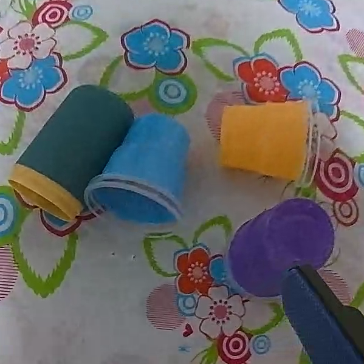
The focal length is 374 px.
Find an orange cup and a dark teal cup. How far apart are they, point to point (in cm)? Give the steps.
Orange cup: pixel (264, 141), depth ≈ 28.5 cm
Dark teal cup: pixel (72, 151), depth ≈ 28.8 cm
Offset across the image ≈ 15.2 cm
Depth offset = 28.8 − 28.5 = 0.3 cm
Distance = √(offset across the image² + depth offset²) = √(15.2² + 0.3²) = 15.2 cm
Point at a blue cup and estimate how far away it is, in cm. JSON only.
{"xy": [142, 177], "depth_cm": 25.7}
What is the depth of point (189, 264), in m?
0.299
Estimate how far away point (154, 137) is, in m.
0.289
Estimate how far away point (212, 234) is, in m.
0.309
